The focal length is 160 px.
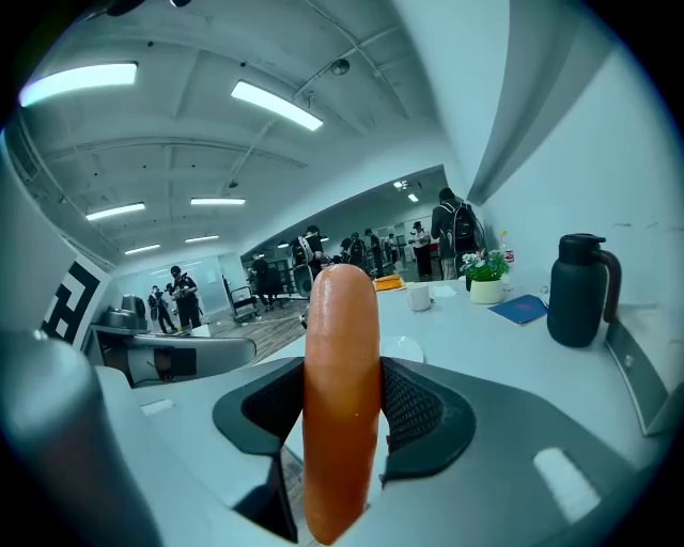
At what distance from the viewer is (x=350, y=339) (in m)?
0.08

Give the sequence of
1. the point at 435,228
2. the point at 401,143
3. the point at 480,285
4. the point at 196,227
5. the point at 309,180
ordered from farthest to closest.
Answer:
the point at 196,227 → the point at 309,180 → the point at 401,143 → the point at 435,228 → the point at 480,285

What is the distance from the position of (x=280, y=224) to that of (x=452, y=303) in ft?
14.95

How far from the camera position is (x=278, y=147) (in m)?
2.49

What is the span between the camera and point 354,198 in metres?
3.02

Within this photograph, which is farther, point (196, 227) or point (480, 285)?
point (196, 227)

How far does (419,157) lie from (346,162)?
140.3 cm

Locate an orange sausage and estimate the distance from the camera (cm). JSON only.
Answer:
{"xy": [342, 406], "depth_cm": 7.0}

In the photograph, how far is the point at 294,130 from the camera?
2183 mm

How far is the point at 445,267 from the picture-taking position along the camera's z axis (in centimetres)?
152.4

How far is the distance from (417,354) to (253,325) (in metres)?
3.55

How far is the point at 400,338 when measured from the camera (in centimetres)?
40.5

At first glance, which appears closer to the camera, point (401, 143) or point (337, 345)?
point (337, 345)

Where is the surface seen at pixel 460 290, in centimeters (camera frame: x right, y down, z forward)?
(53.3, 6.6, 63.5)

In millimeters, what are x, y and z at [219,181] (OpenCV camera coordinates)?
(-2968, -2288, 3020)

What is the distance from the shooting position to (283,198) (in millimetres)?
3980

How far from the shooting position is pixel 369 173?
2.65 m

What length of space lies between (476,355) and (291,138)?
3.60 metres
